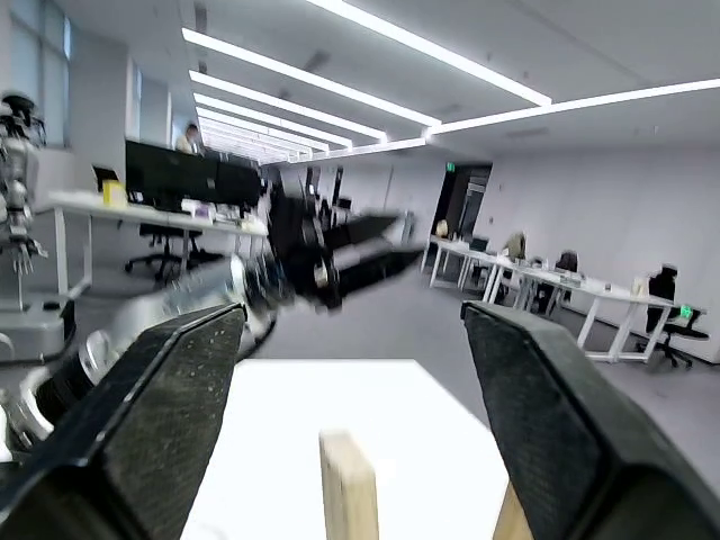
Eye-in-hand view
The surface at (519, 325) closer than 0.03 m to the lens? no
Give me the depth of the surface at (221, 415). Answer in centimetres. approximately 8.6 cm
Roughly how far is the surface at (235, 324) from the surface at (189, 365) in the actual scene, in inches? approximately 1.1 in
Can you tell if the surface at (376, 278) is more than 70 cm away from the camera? no
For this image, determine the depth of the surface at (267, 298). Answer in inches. approximately 10.8 in
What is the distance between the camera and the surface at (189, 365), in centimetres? approximately 6.9 cm
